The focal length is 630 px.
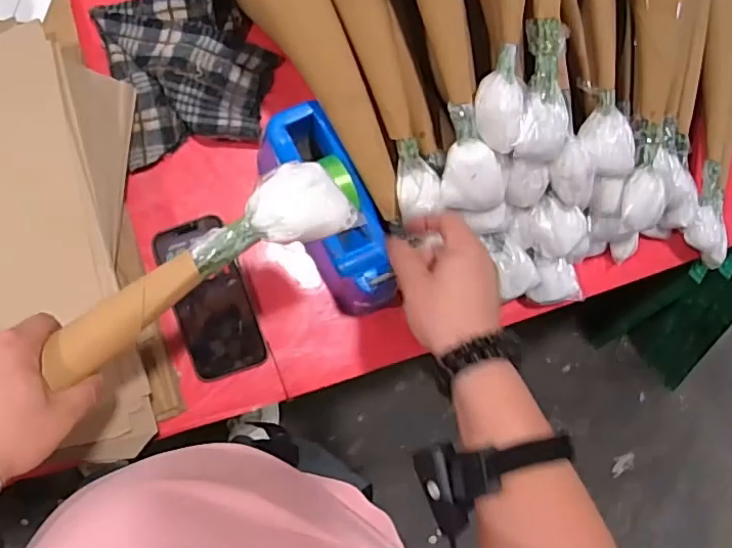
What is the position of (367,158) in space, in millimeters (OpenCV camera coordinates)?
(4, -107, 584)

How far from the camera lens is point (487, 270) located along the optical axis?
0.478 m

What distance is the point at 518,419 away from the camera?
42.7 cm

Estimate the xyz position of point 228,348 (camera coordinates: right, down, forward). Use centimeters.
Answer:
(-14.2, 7.7, 63.9)

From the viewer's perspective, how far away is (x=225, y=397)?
637 millimetres

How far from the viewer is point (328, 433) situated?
4.678ft

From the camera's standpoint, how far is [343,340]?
0.675 meters

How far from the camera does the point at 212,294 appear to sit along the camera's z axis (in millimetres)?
644

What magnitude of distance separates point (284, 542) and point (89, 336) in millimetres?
185

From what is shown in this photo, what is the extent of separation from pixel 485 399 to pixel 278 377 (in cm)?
28.0

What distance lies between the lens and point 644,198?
1.987 feet

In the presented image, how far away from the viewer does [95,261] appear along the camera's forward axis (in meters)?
0.535

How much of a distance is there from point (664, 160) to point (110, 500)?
0.640 meters

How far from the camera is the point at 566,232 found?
619mm

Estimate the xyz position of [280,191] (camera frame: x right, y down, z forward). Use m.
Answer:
(-0.053, -0.053, 0.403)
